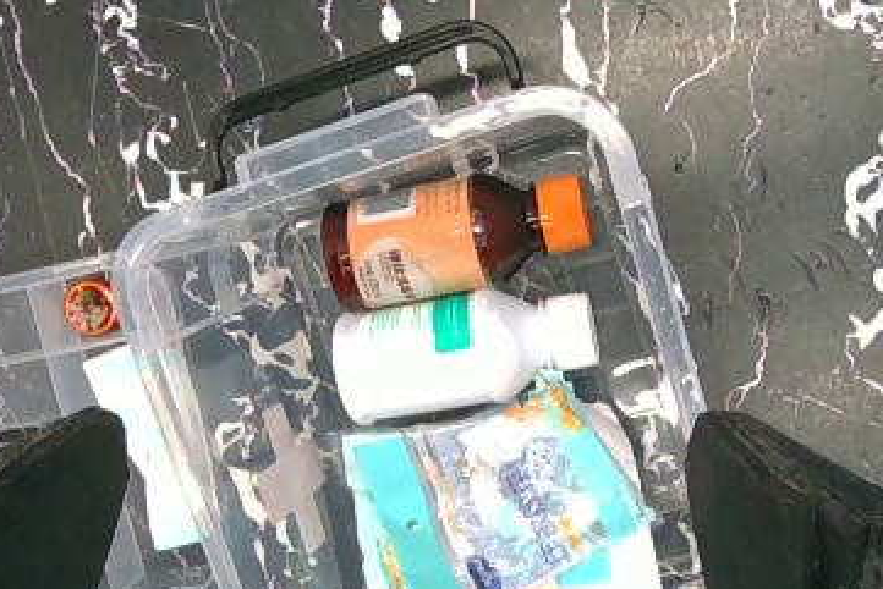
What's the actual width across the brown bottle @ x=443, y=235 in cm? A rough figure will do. 4 cm.
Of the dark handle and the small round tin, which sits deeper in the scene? The small round tin.
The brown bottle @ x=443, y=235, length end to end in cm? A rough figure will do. 10 cm.
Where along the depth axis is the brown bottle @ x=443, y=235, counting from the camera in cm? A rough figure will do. 36 cm.
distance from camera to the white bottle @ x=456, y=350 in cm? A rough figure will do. 36 cm.
